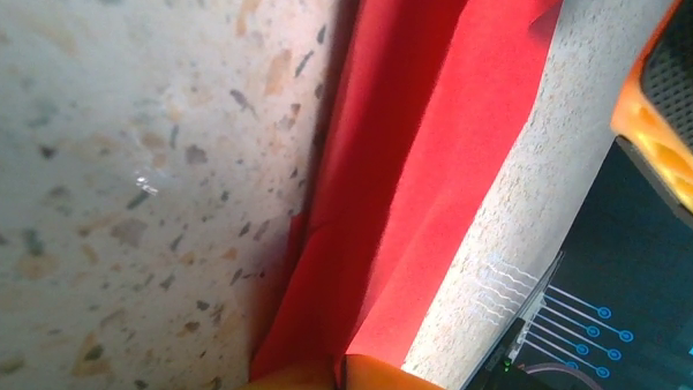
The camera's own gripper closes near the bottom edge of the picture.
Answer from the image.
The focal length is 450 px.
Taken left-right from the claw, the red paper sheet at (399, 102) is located 0.8 centimetres to the right.
